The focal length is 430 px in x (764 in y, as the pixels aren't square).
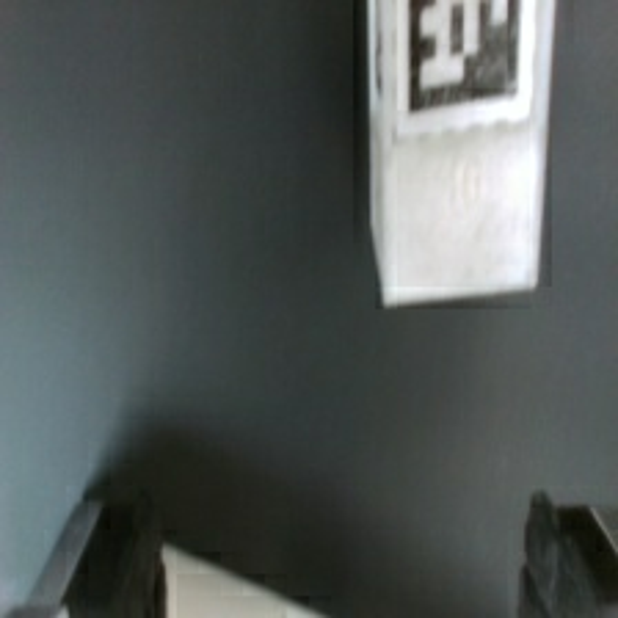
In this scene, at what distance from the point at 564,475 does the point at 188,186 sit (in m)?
0.119

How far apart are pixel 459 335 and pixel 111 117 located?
0.098 metres

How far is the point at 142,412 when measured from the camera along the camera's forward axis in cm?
13.0

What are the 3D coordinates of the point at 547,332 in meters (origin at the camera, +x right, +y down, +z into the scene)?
(0.065, 0.004, 0.122)

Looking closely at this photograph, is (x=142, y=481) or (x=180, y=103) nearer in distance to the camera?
(x=180, y=103)

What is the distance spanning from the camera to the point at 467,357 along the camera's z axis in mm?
124

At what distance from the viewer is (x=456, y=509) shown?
0.135 metres

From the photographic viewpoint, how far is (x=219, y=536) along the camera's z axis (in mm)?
140

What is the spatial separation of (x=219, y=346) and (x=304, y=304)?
0.026 meters

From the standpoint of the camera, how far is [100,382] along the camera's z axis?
0.129 m

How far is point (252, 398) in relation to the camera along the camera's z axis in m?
0.128

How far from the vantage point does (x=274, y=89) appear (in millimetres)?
109

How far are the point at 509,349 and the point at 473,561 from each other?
0.139 ft

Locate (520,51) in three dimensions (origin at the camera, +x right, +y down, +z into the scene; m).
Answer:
(0.036, -0.025, 0.077)

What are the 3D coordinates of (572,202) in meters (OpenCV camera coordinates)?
(0.067, -0.015, 0.114)

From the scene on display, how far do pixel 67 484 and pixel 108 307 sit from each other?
0.039m

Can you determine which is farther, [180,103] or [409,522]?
[409,522]

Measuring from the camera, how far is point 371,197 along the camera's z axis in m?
0.114

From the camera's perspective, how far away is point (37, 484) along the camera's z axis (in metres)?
0.137

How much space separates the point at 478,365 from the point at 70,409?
120mm

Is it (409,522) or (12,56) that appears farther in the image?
(409,522)
